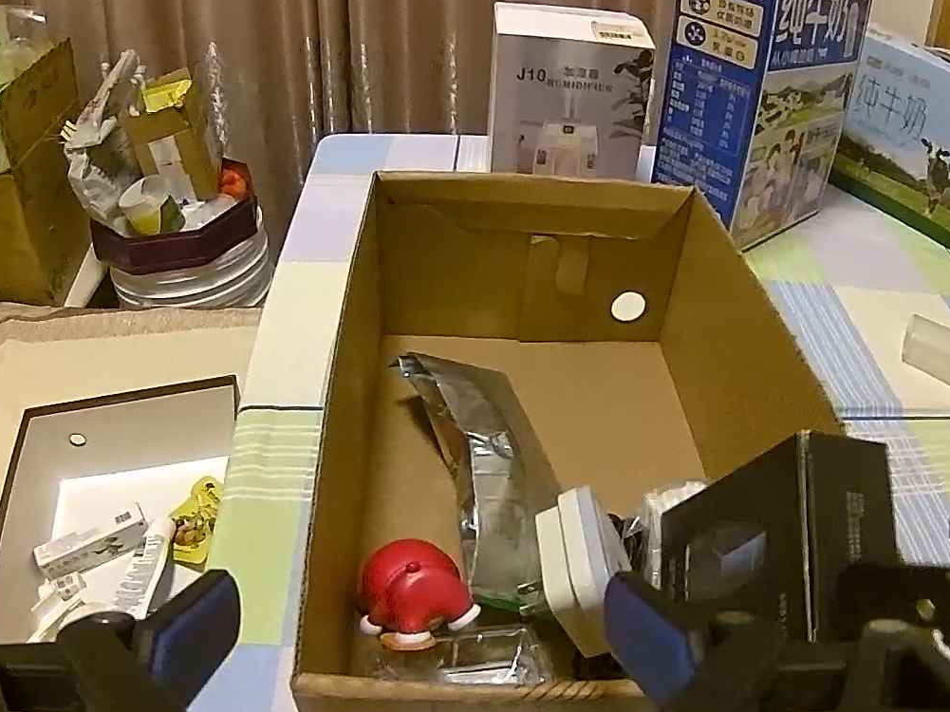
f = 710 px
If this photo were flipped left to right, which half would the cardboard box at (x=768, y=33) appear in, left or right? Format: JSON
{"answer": "left"}
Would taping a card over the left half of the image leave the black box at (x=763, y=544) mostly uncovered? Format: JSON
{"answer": "yes"}
